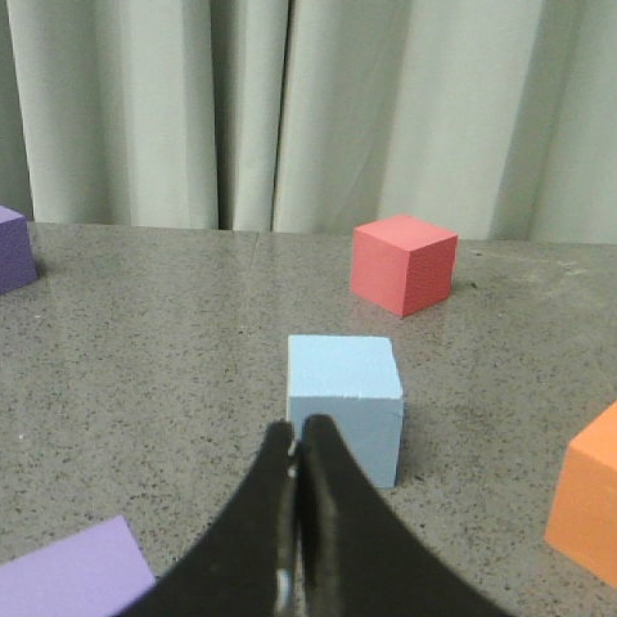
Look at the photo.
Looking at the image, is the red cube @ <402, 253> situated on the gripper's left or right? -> right
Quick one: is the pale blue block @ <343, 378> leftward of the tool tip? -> no
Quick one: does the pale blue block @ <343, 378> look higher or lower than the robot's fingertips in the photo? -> higher
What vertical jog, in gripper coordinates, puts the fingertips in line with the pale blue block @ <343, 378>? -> 8.7 centimetres down
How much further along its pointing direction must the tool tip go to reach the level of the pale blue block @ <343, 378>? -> 19.7 centimetres
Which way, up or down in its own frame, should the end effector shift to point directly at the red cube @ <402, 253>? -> down
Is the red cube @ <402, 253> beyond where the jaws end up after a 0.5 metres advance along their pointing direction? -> no
